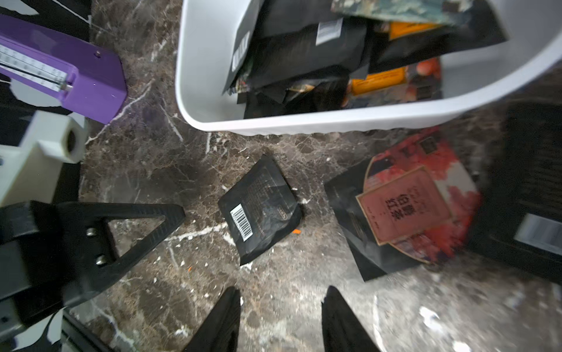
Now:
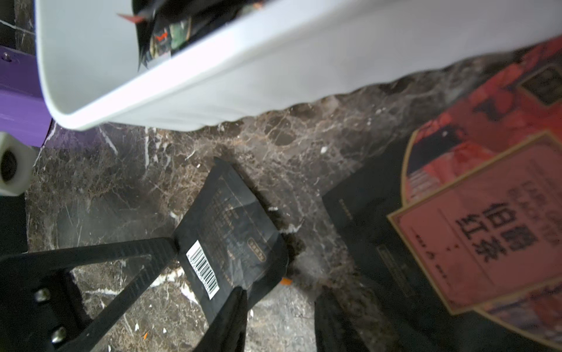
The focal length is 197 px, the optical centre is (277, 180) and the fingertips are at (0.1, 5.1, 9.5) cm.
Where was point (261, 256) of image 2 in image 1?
[284, 216]
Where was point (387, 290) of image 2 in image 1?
[351, 234]
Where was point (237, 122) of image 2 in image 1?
[279, 135]
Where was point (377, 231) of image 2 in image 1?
[350, 204]
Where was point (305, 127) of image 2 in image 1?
[319, 145]
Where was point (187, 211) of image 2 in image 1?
[234, 185]
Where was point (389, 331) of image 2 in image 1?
[350, 257]
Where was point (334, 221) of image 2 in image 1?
[329, 198]
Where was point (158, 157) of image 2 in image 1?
[217, 147]
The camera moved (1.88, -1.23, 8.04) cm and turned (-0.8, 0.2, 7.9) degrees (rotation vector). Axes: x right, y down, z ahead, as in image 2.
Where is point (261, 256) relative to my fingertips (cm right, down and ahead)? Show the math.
Same point in image 1: (284, 216)
Lens distortion: small
Corrected for the turn = (284, 216) rotated by (0.8, -0.2, -7.9) degrees = (288, 212)
Disparity in y = 212 − 256 = -44 px
Pixels from centre = 212 − 180 = 32 px
Depth = (focal length × move down − pixels from centre × move ahead) / disparity = (197 × (-1.23) − 32 × 8.04) / (-44) = (-242.31 − 257.28) / (-44) = -499.59 / (-44) = 11.4 cm
Right of the camera ≈ -1.0 cm
Down from the camera ≈ 4.0 cm
Offset = (right, down, depth) − fingertips = (-1.0, 4.0, 11.4) − (0.1, 5.1, 9.5) = (-1.1, -1.1, 1.9) cm
Is that point where the fingertips would close? no
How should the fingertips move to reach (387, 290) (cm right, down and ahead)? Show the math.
Same point in image 1: (351, 234)
Lens distortion: small
Corrected for the turn = (351, 234) rotated by (0.8, -0.2, -7.9) degrees = (356, 220)
Disparity in y = 220 − 290 = -70 px
Pixels from centre = 220 − 180 = 40 px
Depth = (focal length × move down − pixels from centre × move ahead) / disparity = (197 × (-1.23) − 40 × 8.04) / (-70) = (-242.31 − 321.6) / (-70) = -563.91 / (-70) = 8.1 cm
Right of the camera ≈ 4.5 cm
Down from the camera ≈ 4.2 cm
Offset = (right, down, depth) − fingertips = (4.5, 4.2, 8.1) − (0.1, 5.1, 9.5) = (4.4, -0.9, -1.4) cm
Is that point where the fingertips would close? maybe
